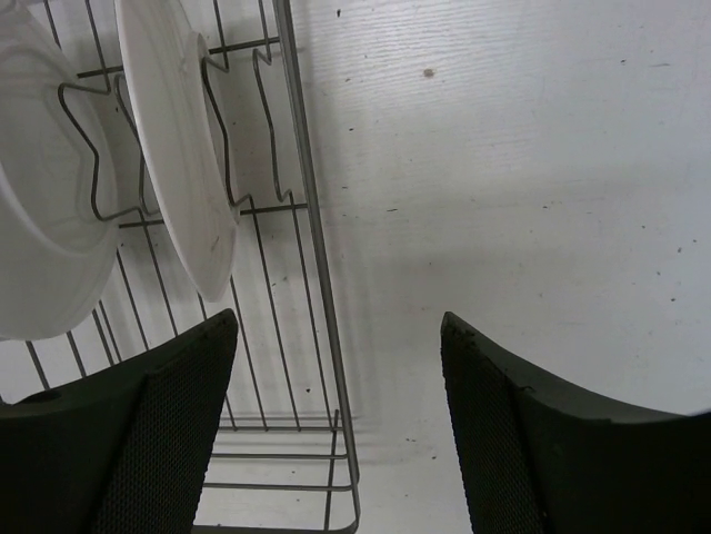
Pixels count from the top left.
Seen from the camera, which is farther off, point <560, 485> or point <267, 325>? Probably point <267, 325>.
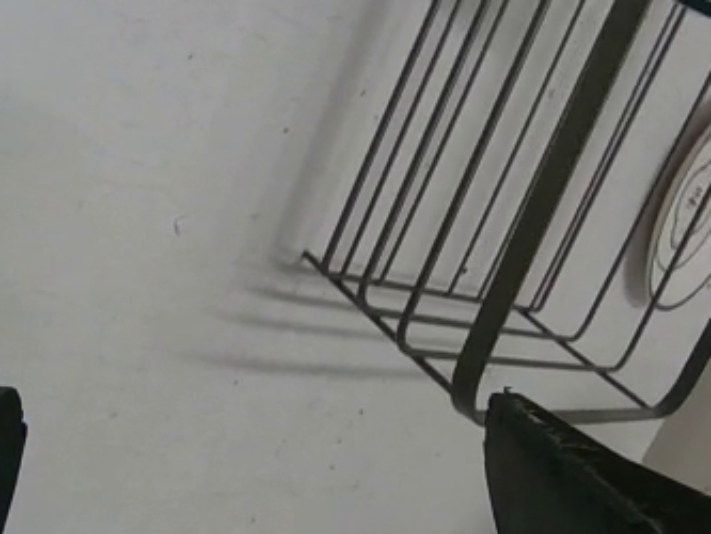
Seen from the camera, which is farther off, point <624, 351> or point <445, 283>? Probably point <624, 351>.
